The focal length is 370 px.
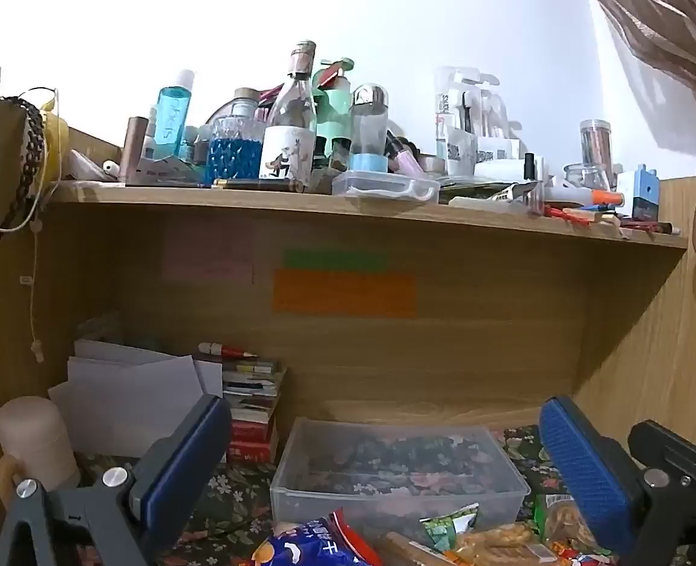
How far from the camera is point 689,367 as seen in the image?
0.308 m

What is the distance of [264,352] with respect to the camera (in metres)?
0.537

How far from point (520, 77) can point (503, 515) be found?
651 millimetres

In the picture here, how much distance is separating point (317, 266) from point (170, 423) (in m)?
0.292

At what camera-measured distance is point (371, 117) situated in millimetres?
408

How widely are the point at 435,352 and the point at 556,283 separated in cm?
23.5

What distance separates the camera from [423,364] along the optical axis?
552 mm

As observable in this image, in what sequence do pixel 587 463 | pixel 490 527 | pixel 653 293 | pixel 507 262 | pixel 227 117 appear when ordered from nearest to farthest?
pixel 587 463 → pixel 490 527 → pixel 227 117 → pixel 653 293 → pixel 507 262

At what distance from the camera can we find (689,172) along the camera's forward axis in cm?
34.6

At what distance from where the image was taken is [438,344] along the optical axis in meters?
0.549

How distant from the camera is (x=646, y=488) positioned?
0.167ft

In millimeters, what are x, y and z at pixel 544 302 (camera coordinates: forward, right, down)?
(549, 321, 32)

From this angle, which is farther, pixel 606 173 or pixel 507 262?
pixel 507 262

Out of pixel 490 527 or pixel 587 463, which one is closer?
pixel 587 463

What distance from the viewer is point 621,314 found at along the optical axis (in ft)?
1.500

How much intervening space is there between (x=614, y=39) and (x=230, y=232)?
781 millimetres

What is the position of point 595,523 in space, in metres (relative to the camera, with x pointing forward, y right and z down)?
(0.059, 0.057, 0.057)
